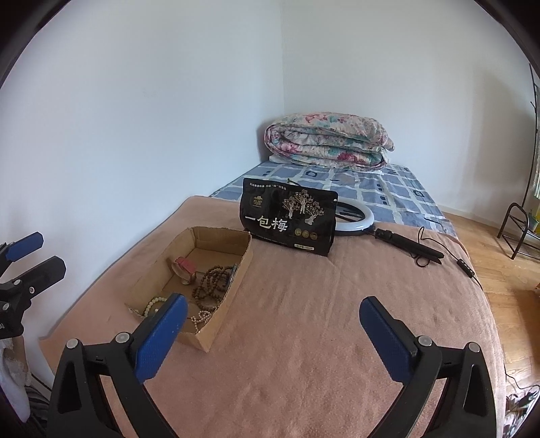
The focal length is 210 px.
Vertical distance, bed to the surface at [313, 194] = 14 cm.
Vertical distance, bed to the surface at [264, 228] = 4 cm.
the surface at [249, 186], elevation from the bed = 13 cm.
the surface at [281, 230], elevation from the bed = 4 cm.
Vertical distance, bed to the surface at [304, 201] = 12 cm.
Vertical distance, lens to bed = 31 cm.
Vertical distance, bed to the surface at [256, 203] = 9 cm.
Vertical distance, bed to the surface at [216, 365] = 0 cm.
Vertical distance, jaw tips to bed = 20 cm.
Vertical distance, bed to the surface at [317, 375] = 0 cm.
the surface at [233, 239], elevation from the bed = 4 cm.
